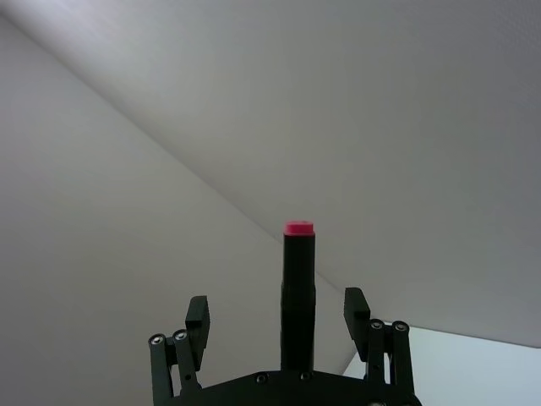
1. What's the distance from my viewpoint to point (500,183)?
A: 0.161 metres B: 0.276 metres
B
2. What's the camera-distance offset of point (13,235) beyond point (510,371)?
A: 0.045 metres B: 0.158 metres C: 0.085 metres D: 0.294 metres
D
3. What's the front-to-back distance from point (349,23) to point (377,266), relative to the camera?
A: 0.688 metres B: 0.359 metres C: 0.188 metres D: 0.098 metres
B
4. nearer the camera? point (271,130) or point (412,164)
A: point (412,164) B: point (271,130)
A
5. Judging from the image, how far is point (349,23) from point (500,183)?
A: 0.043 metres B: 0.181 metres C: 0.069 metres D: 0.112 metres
B
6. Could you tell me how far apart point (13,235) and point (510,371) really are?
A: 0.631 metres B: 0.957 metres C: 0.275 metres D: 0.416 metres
B
